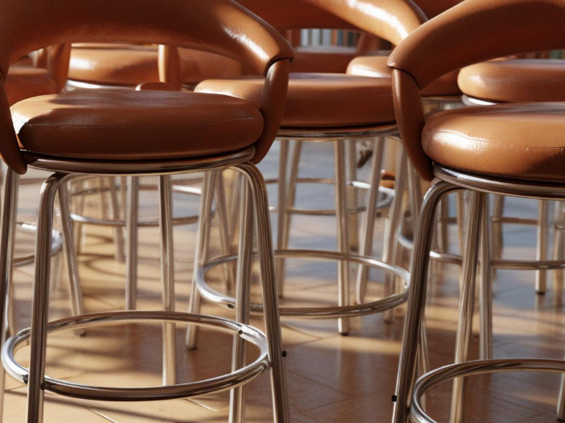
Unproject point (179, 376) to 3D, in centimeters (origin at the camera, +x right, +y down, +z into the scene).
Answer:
(-25, 40, 272)

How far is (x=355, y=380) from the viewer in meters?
2.70

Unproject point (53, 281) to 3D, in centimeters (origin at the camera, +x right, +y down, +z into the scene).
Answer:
(-73, 22, 361)

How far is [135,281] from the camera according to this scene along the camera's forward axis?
287 cm

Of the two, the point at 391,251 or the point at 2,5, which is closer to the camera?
the point at 2,5

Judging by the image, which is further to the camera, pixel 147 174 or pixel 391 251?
pixel 391 251

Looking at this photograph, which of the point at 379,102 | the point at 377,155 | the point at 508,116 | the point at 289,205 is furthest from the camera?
the point at 289,205

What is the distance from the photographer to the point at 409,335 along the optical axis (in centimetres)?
182

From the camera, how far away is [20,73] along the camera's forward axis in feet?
9.28

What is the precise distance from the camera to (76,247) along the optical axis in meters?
4.07

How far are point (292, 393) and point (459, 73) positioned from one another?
100 cm

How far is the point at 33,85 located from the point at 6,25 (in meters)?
0.83

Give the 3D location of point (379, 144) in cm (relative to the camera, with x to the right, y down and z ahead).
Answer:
(28, -19, 322)

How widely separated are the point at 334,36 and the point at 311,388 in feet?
10.6

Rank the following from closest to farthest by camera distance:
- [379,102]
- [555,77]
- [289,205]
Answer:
[379,102]
[555,77]
[289,205]

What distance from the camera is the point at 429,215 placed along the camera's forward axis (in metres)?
1.77

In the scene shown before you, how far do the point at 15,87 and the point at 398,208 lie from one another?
1122mm

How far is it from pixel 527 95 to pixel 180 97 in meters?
1.05

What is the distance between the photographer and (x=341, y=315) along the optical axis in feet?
8.05

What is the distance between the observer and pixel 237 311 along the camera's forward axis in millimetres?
2240

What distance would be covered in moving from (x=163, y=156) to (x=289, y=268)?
81.1 inches

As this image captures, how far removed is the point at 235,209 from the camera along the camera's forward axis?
3668mm

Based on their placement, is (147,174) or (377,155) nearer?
(147,174)
